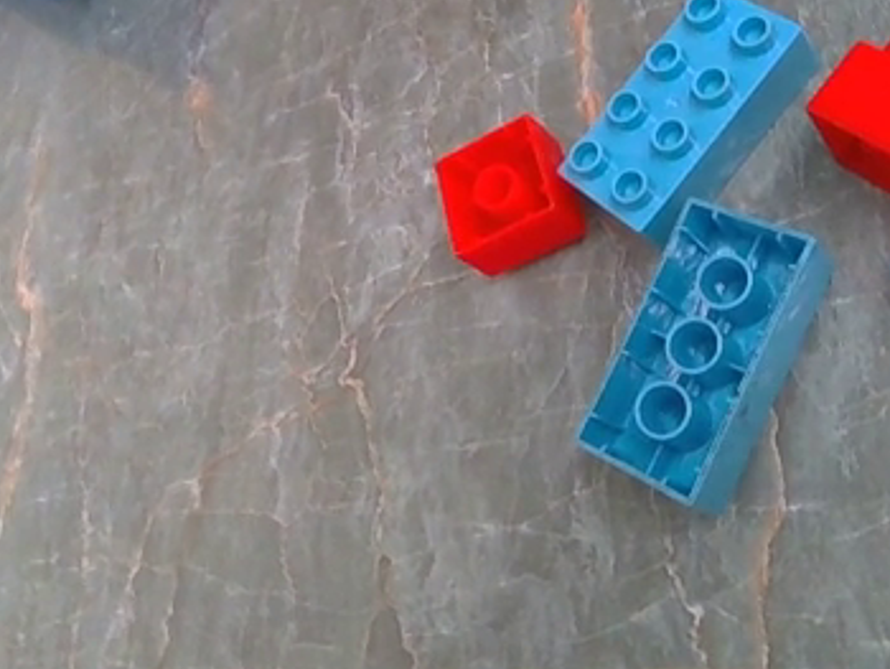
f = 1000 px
State whether the blue cube @ x=723, y=72 appears to the right or left of the fingertips in the image. Answer: right
Would 70 millimeters of travel straight ahead put the fingertips further forward than the blue cube @ x=723, y=72? Write 1 for yes and 0 for no. Answer: 0
